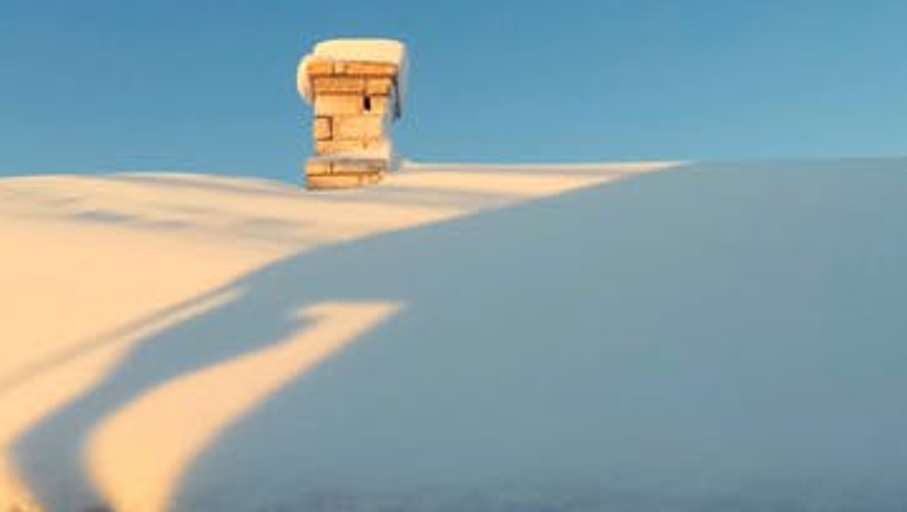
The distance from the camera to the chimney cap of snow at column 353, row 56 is 469.5 cm.
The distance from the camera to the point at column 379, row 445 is 200.0 cm.
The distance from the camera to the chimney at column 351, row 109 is 473.1 cm.
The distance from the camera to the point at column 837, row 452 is 194.1 cm.
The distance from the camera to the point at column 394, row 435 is 202.3 cm.
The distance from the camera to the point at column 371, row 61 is 470.9 cm.
